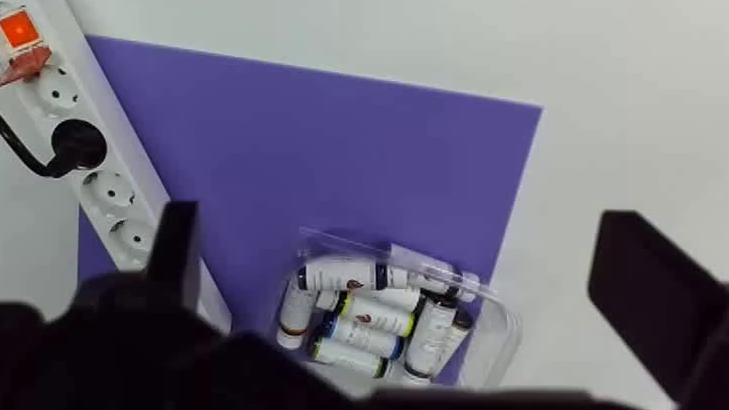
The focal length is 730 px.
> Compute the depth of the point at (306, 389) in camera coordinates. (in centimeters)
Approximately 9.0 cm
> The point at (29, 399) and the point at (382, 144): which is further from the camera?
The point at (382, 144)
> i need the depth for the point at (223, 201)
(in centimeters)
Approximately 56.3 cm
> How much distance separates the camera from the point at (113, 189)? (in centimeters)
Approximately 51.9 cm
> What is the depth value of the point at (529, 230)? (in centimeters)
Approximately 58.4 cm
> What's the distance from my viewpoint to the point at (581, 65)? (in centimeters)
Approximately 51.9 cm
